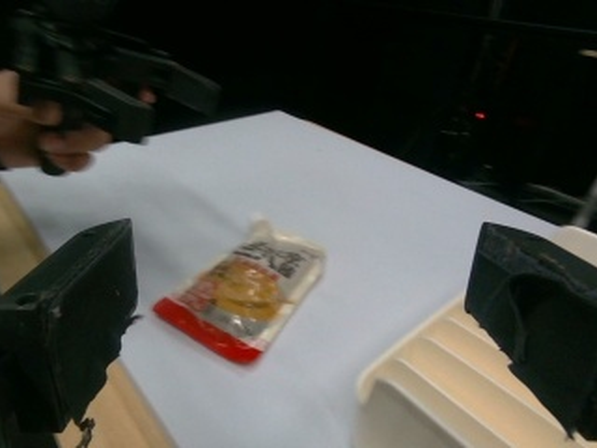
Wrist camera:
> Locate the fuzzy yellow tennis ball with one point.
I can't see the fuzzy yellow tennis ball here.
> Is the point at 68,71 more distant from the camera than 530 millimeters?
Nope
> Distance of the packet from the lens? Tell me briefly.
Approximately 333 millimeters.
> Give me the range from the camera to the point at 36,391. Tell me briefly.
Roughly 61 millimeters from the viewpoint.
